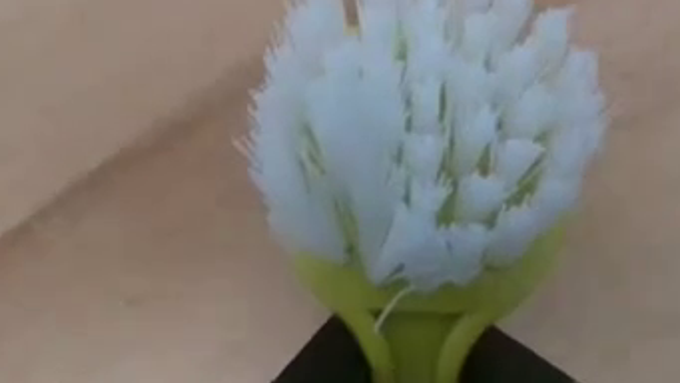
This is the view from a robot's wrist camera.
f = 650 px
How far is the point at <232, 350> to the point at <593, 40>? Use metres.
around 0.084 metres

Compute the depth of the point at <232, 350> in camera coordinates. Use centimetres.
around 12.3 centimetres

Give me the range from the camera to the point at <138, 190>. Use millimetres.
around 117 millimetres

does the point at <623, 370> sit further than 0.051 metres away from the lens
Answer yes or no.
yes

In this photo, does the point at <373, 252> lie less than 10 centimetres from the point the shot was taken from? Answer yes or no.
yes

